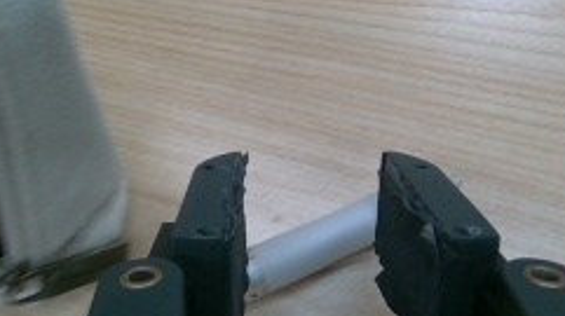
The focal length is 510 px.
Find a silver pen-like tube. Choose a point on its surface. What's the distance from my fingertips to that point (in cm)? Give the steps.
Where the fingertips would meet: pixel (311, 193), depth ≈ 11.2 cm
Silver pen-like tube: pixel (315, 239), depth ≈ 12.3 cm
Forward = object depth − fingertip depth = 12.3 − 11.2 = 1.1 cm
Right of the fingertips ≈ 0.2 cm
Down from the fingertips ≈ 1.2 cm
Straight-line distance = √(forward² + right² + down²) = √(1.1² + 0.2² + 1.2²) = 1.6 cm
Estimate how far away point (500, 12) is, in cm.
15.6
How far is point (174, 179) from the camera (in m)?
0.140
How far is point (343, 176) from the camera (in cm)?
13.7
